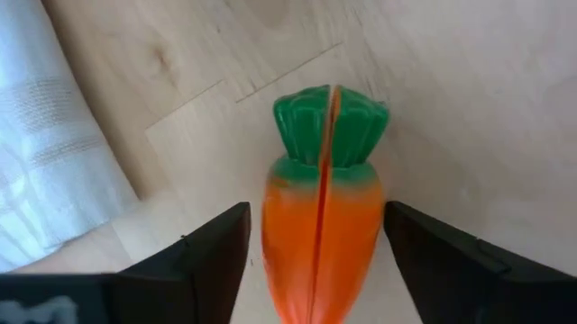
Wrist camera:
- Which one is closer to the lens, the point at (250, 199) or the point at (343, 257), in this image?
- The point at (343, 257).
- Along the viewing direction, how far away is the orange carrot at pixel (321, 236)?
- 83 millimeters.
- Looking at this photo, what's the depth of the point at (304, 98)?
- 84 millimeters.
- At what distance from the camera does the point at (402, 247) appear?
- 91 millimeters.
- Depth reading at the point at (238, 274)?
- 87 millimeters.
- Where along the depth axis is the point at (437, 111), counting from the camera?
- 85 millimeters.
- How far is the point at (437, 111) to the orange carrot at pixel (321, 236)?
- 50 millimeters.
